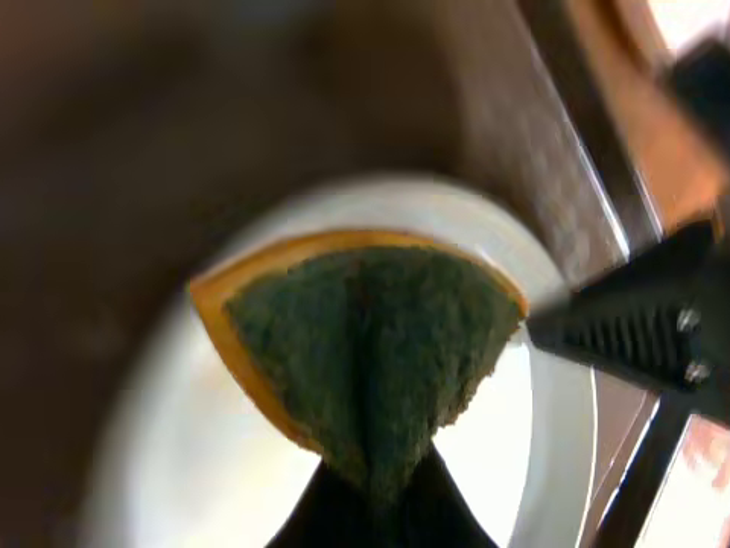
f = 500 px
| nearer the camera, point (x=85, y=186) or point (x=479, y=239) | Point (x=85, y=186). |
